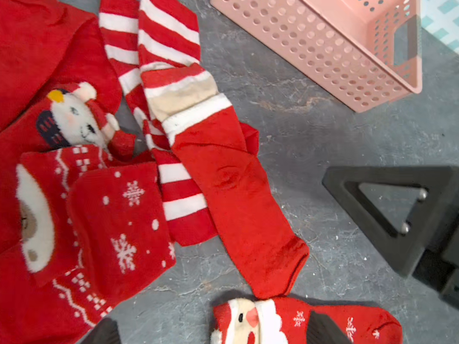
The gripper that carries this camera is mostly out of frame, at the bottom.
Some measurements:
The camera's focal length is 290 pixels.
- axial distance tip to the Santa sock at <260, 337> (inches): 4.4
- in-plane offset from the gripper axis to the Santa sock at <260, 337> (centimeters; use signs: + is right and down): (4.6, 16.0)
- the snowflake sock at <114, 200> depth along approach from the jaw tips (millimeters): 106
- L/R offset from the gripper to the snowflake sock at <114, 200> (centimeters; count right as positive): -6.6
